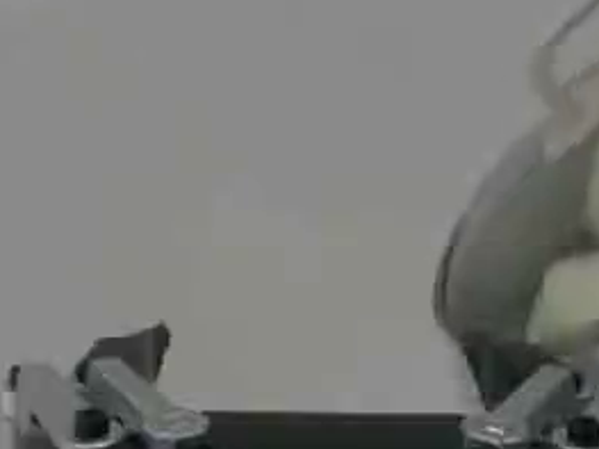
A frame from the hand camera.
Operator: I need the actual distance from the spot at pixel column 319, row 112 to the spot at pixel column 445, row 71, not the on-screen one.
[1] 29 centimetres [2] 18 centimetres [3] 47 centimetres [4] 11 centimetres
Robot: 4
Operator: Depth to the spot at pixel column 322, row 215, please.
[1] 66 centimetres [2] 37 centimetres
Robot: 1
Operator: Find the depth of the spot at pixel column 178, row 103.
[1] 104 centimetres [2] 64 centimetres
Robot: 2
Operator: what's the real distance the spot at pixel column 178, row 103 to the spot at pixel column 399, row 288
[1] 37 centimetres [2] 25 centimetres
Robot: 2
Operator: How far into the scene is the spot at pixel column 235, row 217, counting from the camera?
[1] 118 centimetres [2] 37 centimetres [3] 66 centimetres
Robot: 3
